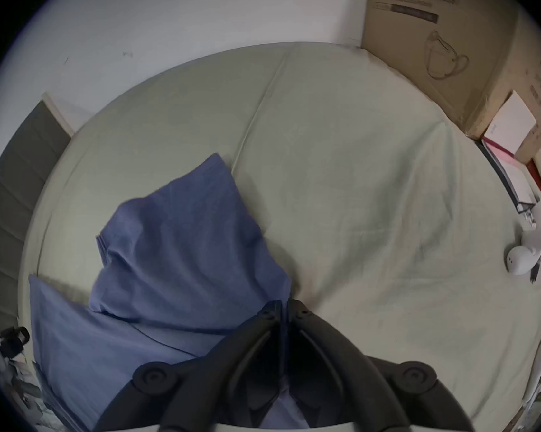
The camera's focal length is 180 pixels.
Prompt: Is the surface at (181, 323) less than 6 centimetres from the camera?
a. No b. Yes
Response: a

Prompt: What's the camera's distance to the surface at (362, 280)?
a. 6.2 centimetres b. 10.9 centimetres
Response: b

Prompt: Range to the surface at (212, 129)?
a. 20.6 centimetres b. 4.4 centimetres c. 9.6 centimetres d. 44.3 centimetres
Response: a

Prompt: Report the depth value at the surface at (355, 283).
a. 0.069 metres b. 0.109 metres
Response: b

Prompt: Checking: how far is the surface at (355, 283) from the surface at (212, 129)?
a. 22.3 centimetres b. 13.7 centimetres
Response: a

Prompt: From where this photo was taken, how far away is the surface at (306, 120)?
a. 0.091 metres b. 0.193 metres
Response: b

